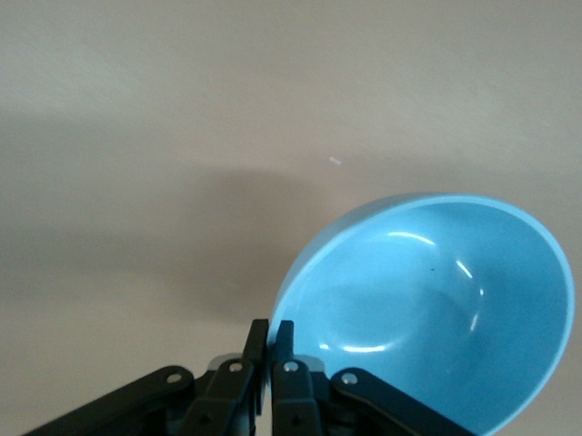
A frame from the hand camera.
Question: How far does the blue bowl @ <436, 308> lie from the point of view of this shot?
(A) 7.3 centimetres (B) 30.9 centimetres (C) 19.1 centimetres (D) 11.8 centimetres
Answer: (C)

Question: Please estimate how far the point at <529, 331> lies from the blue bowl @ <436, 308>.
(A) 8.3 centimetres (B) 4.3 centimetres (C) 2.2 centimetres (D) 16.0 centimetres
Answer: (B)

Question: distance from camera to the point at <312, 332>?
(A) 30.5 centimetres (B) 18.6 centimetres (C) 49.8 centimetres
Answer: (B)

